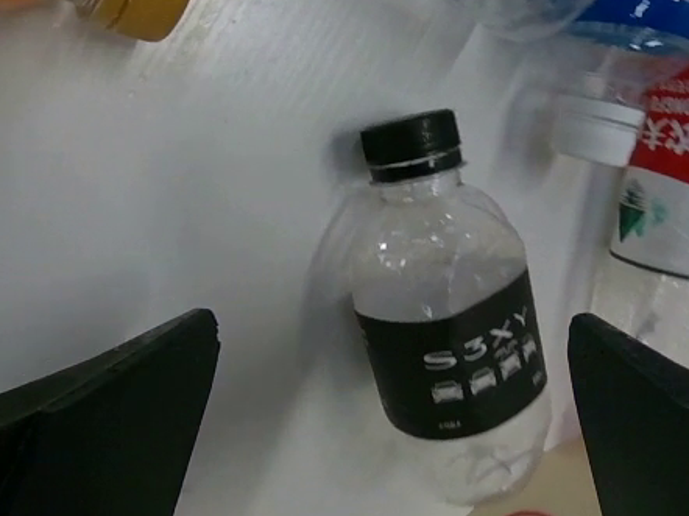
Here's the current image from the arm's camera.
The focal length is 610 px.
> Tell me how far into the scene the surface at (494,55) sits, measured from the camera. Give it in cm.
22.7 cm.
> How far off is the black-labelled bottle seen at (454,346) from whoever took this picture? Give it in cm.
18.8 cm.
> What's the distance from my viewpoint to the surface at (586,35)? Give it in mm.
205 mm.
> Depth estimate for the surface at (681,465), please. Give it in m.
0.082 m.
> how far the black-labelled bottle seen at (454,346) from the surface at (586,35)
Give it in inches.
4.7 in.
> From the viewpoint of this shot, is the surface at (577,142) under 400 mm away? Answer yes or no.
Yes.
